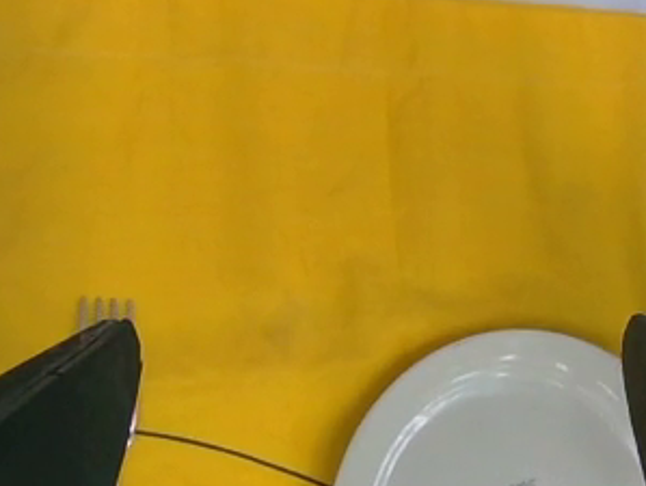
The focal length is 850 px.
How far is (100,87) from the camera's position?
37.5cm

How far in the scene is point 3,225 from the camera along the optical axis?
358 millimetres

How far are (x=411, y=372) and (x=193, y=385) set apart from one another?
0.336 ft

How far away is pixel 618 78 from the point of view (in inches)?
18.48

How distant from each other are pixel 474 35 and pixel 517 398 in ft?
0.625

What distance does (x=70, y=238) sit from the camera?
36.7cm

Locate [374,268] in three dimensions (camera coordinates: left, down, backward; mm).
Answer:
(-26, 13, -413)

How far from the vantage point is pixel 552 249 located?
17.61 inches

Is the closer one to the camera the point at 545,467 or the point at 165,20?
the point at 165,20

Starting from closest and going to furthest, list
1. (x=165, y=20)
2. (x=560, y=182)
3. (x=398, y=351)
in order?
(x=165, y=20) → (x=398, y=351) → (x=560, y=182)

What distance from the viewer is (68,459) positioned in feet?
0.392

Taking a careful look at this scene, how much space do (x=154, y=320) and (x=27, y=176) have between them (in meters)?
0.082

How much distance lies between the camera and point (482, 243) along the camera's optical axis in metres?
0.434

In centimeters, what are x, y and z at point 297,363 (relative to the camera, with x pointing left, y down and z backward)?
(1.1, 5.6, -39.6)

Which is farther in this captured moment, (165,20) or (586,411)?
(586,411)

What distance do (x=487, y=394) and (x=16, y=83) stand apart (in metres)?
0.264

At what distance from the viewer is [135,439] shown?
0.371m

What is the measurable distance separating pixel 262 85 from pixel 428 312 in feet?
0.451

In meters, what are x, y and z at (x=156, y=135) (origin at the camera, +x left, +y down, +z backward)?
(0.074, -0.048, -0.382)

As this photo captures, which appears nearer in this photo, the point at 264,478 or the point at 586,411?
the point at 264,478

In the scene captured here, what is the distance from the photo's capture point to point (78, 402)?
0.123 metres

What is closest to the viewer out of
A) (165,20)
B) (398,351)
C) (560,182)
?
(165,20)

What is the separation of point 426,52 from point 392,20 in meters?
0.024
